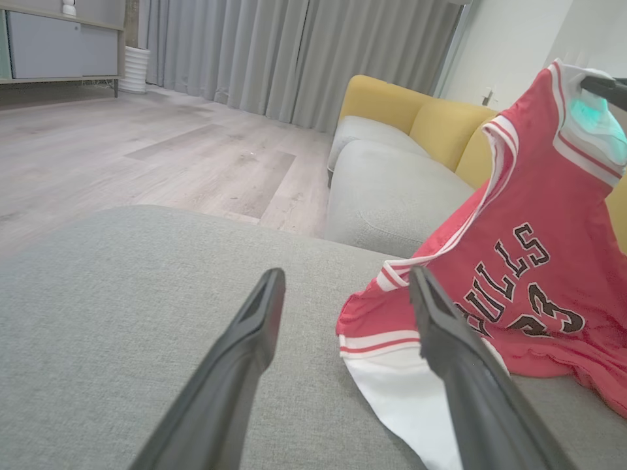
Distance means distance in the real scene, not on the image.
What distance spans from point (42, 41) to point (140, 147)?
2.765ft

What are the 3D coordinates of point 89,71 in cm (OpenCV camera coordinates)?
(-150.0, -109.7, 226.4)

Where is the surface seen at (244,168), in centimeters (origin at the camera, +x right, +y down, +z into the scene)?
(-38.8, -38.0, 187.8)

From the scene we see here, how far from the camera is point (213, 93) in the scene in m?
3.638

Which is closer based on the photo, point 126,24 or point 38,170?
point 38,170

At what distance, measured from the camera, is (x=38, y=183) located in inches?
46.80

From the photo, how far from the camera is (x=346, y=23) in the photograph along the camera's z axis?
3.254m

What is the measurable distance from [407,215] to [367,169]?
1.252ft

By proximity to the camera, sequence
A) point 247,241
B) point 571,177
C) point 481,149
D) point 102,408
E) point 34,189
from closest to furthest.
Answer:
point 102,408 → point 571,177 → point 247,241 → point 34,189 → point 481,149

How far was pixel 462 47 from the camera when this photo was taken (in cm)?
288.6

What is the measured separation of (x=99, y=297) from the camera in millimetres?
285

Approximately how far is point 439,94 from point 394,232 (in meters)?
3.155

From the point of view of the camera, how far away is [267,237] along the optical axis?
0.455 meters

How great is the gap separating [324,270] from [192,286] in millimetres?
150

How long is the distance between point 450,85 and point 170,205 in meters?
2.847

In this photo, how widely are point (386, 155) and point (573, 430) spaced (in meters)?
1.183

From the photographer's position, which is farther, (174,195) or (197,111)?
(197,111)

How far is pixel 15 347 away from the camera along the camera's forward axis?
229 mm

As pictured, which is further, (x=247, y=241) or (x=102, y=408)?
(x=247, y=241)

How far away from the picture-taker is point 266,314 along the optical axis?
8.4 cm

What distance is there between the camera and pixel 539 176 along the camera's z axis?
0.267 meters

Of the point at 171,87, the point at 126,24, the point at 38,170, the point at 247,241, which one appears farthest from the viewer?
the point at 171,87

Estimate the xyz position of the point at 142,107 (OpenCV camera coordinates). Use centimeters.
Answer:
(-130.4, -97.9, 258.4)
